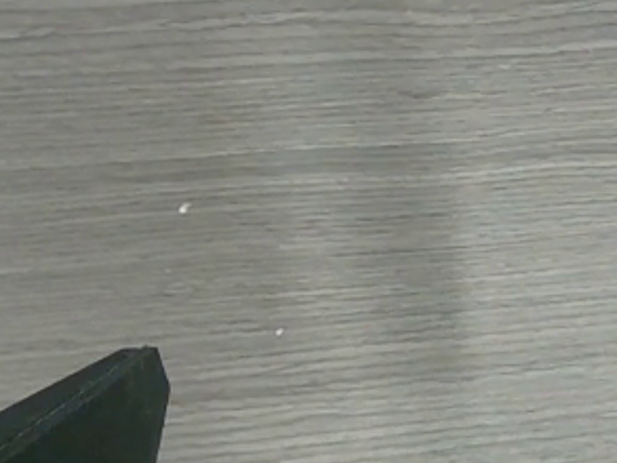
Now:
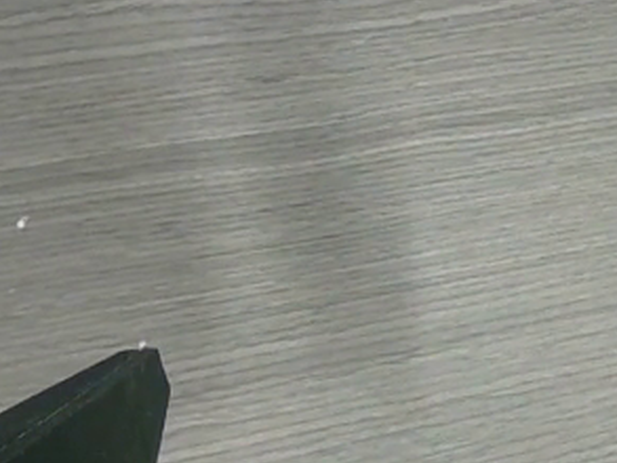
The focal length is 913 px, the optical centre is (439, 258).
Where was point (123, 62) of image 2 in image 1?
[288, 69]
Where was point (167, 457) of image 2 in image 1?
[289, 442]
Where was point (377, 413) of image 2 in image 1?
[491, 421]
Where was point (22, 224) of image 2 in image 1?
[184, 209]
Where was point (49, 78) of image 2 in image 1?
[222, 79]
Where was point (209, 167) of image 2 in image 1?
[356, 172]
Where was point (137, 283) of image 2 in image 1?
[281, 274]
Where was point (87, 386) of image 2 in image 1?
on the gripper
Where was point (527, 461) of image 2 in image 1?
out of view
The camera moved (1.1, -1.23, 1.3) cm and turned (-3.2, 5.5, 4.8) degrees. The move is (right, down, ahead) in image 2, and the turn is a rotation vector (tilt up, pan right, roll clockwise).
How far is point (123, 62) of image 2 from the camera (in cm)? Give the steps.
Match in image 1: (288, 69)
Lens distortion: small
Corrected for the turn = (288, 69) rotated by (3.2, -5.5, -4.8) degrees = (176, 28)
Shift in x = 176 - 123 = 53 px
Pixels from centre = 176 - 439 = -263 px
Depth = (focal length * move right - pixels from centre * move ahead) / shift = (913 * 1.1 - (-263) * 1.3) / 53 = (1004.3 - (-341.9)) / 53 = 1346.2 / 53 = 25.4 cm
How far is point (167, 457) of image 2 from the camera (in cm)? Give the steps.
Match in image 1: (289, 442)
Lens distortion: small
Corrected for the turn = (289, 442) rotated by (3.2, -5.5, -4.8) degrees = (213, 408)
Shift in y = 408 - 457 = -49 px
Pixels from centre = 408 - 258 = 150 px
Depth = (focal length * move down - pixels from centre * move ahead) / shift = (913 * (-1.23) - 150 * 1.3) / (-49) = (-1122.99 - 195) / (-49) = -1317.99 / (-49) = 26.9 cm
